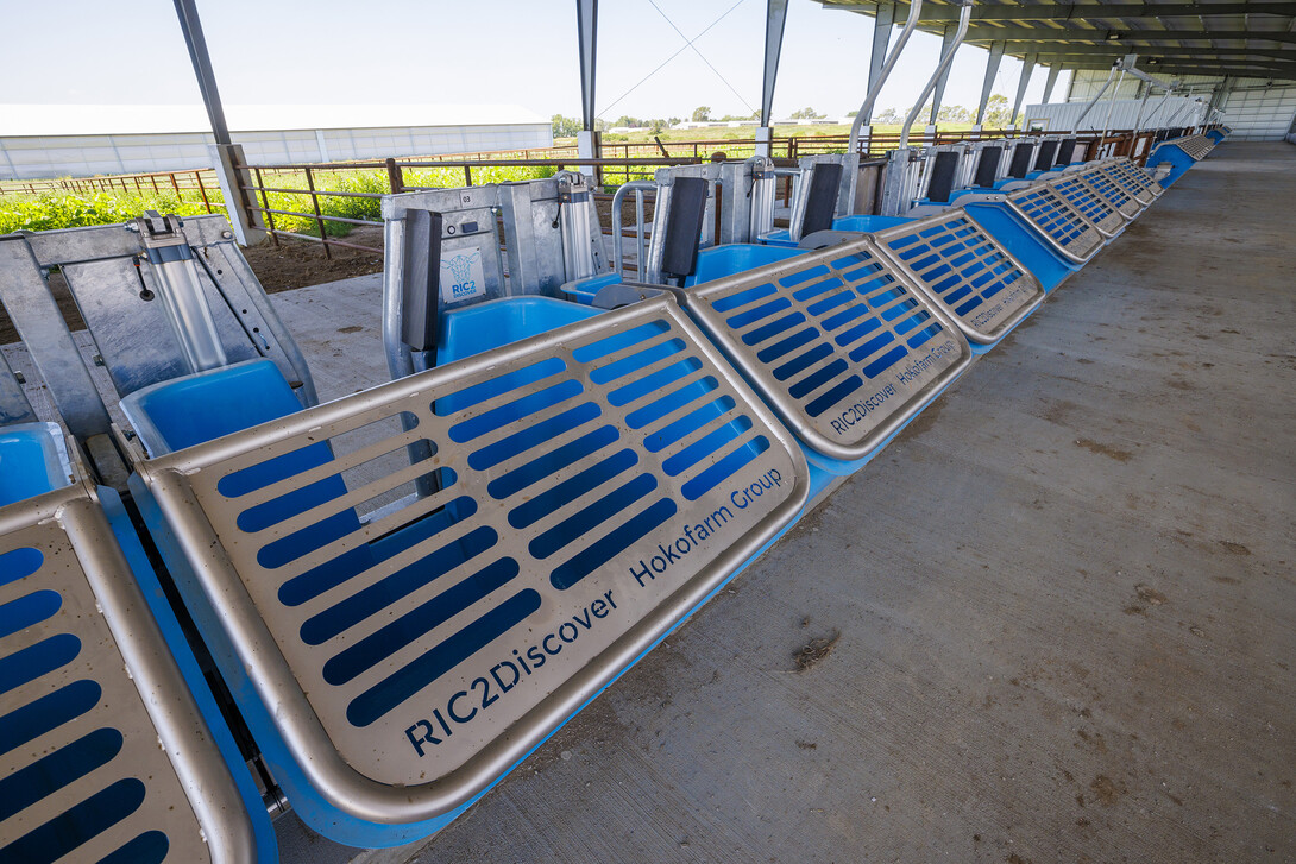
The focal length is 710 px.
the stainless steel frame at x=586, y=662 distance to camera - 38.2 inches
